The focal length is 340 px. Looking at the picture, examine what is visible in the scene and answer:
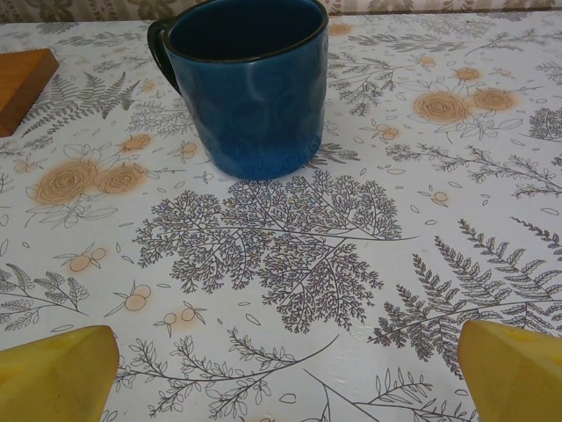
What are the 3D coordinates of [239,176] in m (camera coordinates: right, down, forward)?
(-0.029, -0.023, 0.226)

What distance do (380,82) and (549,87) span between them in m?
0.129

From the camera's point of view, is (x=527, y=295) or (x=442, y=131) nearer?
(x=527, y=295)

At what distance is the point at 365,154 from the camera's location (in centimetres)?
23.5

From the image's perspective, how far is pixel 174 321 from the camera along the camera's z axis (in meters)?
0.170

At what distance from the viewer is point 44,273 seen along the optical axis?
0.194 metres

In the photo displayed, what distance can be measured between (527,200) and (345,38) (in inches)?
9.34

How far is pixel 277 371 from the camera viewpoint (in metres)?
0.151

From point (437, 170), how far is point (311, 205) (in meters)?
0.086

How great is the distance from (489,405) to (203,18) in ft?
0.746

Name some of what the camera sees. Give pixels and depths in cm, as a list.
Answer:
- blue mug (250,92): 16.9 cm

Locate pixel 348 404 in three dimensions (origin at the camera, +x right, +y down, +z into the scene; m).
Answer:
(0.027, 0.080, 0.141)

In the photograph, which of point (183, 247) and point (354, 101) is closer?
point (183, 247)

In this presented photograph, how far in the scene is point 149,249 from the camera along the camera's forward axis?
19.9 centimetres

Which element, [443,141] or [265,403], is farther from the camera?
[443,141]

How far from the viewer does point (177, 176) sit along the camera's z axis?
0.774ft

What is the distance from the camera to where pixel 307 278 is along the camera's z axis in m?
0.179

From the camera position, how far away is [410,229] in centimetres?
19.3
